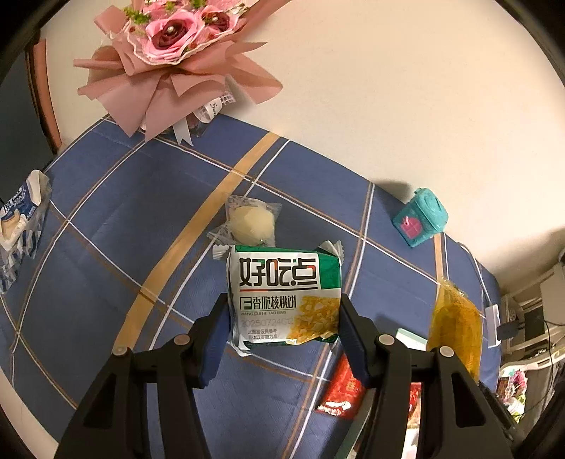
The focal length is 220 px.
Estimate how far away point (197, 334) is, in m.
0.078
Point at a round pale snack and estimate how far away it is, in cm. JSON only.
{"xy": [251, 225], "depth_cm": 25.4}
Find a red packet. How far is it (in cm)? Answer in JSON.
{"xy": [342, 399], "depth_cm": 21.2}
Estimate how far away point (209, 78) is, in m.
0.176
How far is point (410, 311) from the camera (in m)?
0.302
